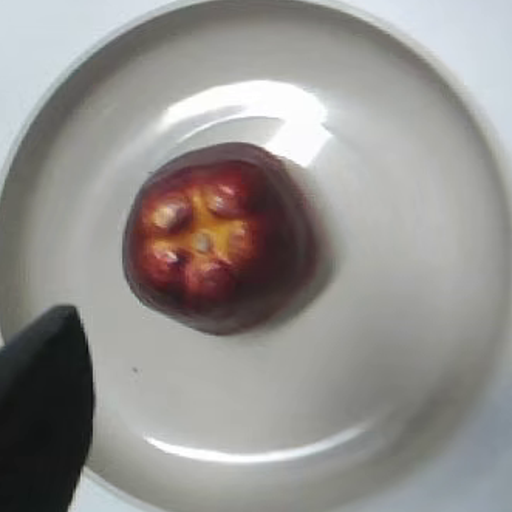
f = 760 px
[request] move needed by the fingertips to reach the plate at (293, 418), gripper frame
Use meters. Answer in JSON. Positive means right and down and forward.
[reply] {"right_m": -0.005, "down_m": 0.131, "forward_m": 0.143}
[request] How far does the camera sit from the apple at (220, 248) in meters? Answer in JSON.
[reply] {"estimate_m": 0.275}
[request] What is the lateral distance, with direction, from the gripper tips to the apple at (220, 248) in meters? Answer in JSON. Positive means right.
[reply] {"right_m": -0.031}
